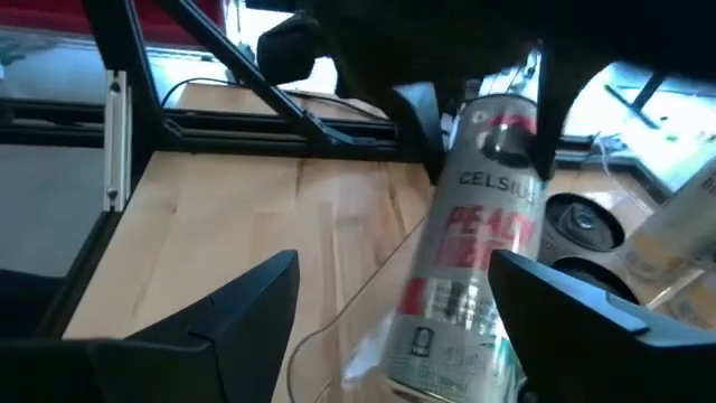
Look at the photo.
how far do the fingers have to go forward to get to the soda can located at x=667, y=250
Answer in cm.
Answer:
Around 25.6 centimeters
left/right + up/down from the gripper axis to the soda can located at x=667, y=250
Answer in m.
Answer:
Right 0.321 meters, down 0.133 meters
